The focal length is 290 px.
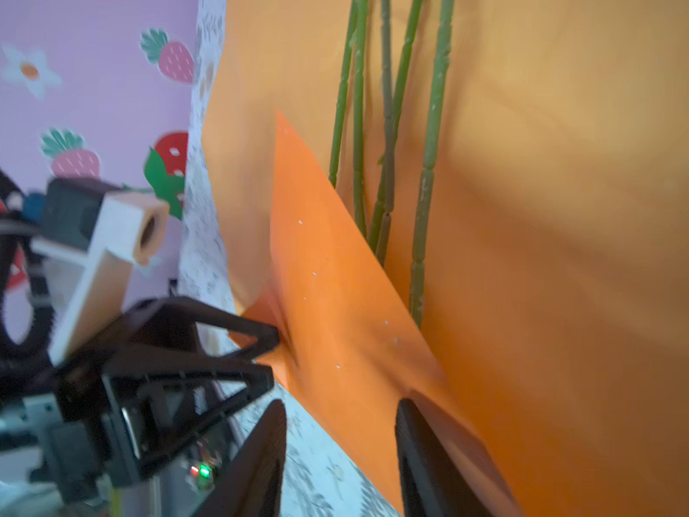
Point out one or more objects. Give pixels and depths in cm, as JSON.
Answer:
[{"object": "green stems", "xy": [425, 201], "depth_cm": 12.9}]

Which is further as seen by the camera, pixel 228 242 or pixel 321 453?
pixel 228 242

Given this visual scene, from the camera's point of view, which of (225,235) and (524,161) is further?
(225,235)

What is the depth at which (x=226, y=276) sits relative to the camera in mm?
349

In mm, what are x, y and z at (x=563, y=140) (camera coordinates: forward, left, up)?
(91, -68, 35)

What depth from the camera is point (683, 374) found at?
7.4 centimetres

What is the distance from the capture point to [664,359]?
7.6 centimetres

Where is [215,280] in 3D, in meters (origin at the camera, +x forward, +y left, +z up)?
(0.384, 0.171, -0.027)

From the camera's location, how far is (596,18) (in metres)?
0.084

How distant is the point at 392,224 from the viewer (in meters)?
0.146

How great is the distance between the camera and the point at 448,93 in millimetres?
121

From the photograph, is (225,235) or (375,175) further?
(225,235)

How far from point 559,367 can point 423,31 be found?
0.452 feet

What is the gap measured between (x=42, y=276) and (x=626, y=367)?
0.230 m

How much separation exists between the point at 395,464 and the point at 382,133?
0.490 feet

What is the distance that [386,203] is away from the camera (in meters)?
0.147

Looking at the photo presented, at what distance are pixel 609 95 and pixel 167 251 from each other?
68.2 cm

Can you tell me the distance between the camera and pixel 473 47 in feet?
0.367
